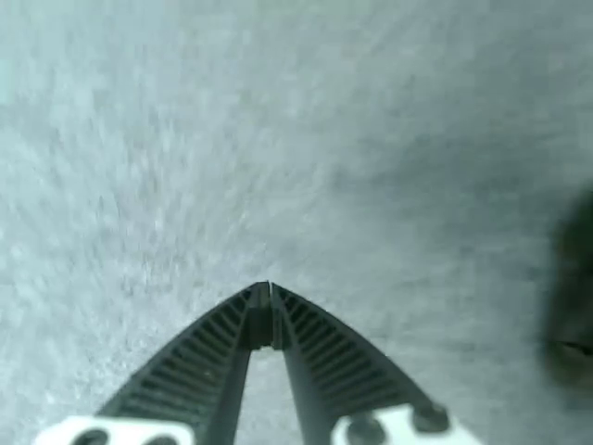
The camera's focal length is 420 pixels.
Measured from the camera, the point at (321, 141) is 8.4 inches away.
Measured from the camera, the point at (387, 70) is 8.1 inches away.
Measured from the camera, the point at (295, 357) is 3.9 inches away.
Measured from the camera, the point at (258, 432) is 9.3 inches away.
